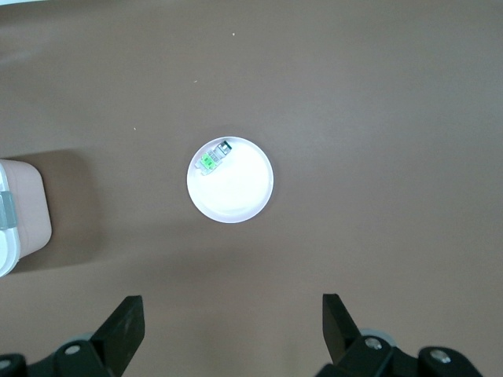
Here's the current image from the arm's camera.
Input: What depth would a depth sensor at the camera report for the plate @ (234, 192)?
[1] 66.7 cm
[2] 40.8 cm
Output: [1] 66.7 cm
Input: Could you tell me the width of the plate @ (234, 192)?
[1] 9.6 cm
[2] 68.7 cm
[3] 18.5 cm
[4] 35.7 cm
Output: [3] 18.5 cm
